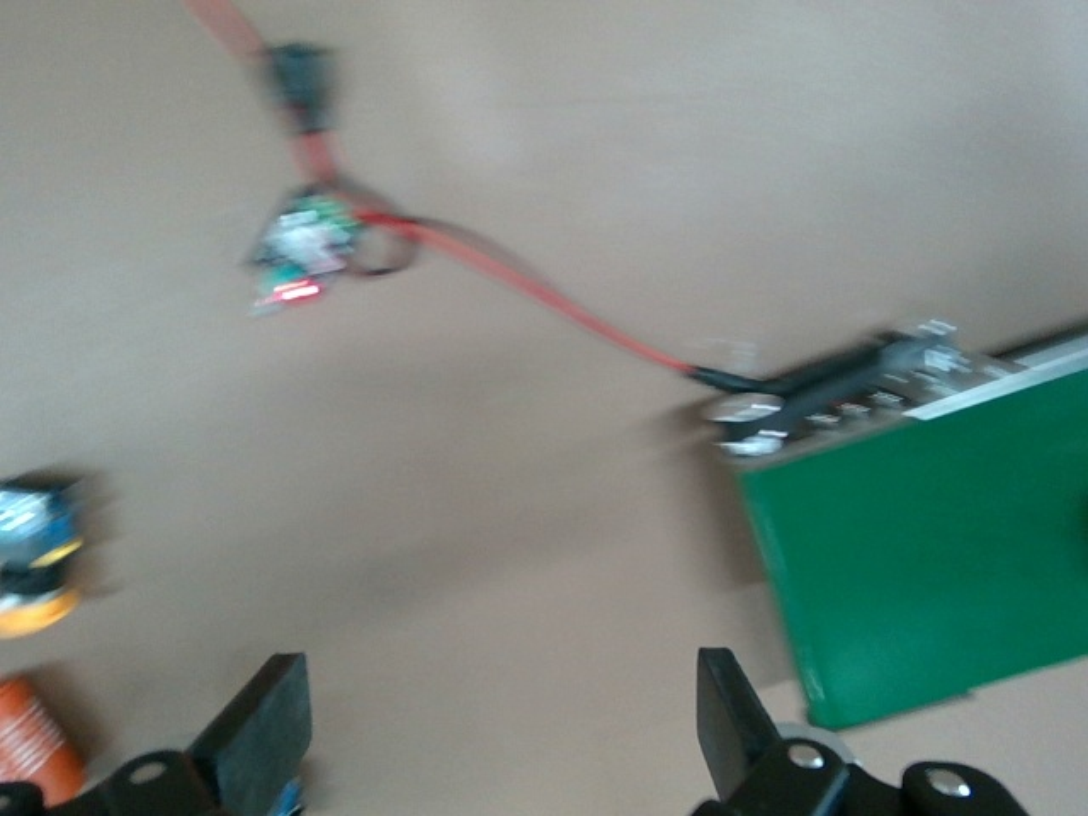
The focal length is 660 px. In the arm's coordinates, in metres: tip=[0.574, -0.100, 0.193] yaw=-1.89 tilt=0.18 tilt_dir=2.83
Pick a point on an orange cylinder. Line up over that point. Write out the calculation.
Orange cylinder: at (36, 752)
Where the gripper would land: (529, 431)
Gap right in the picture ≈ -0.286 m
Gap up in the picture ≈ -0.179 m
Picture right, in the arm's axes = (cos(yaw), sin(yaw)) = (cos(-1.89), sin(-1.89)) = (-0.314, -0.949)
Picture up, in the arm's axes = (-sin(yaw), cos(yaw)) = (0.949, -0.314)
Move = gap right × picture right + gap up × picture up = -0.286 × (-0.314, -0.949) + (-0.179) × (0.949, -0.314) = (-0.080, 0.328) m
Goal = tip + move = (0.574, -0.100) + (-0.080, 0.328) = (0.494, 0.228) m
Length of the move = √((-0.080)² + 0.328²) = 0.338 m
Lined up to begin with (within 0.02 m)? 0.338 ≥ 0.02, so no
